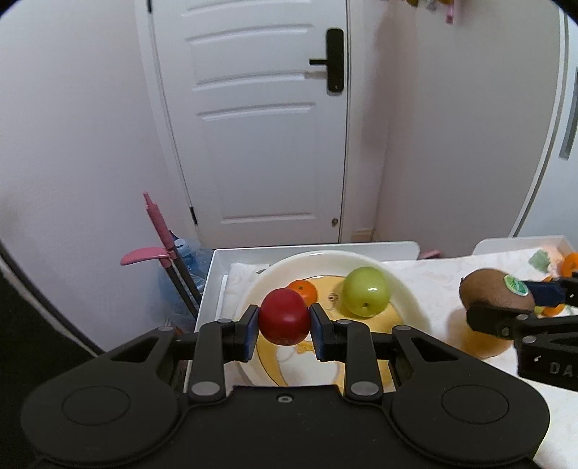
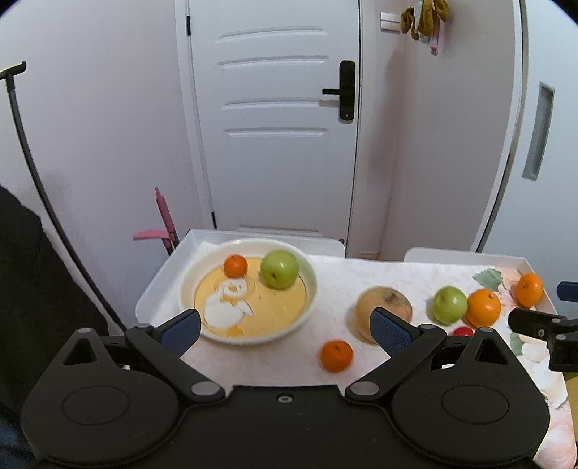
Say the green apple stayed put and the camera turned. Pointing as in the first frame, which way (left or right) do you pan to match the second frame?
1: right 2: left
1: right
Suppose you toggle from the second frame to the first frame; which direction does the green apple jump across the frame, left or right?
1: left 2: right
2: right
